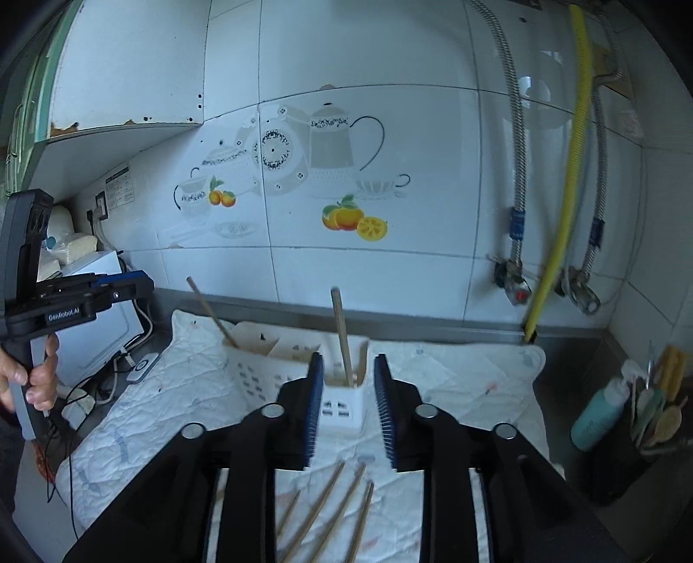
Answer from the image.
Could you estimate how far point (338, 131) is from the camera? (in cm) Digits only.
33.2
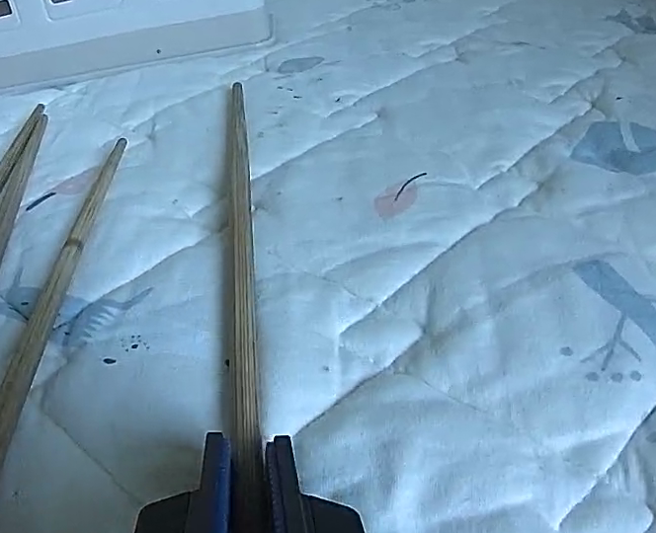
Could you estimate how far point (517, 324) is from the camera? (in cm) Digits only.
15.2
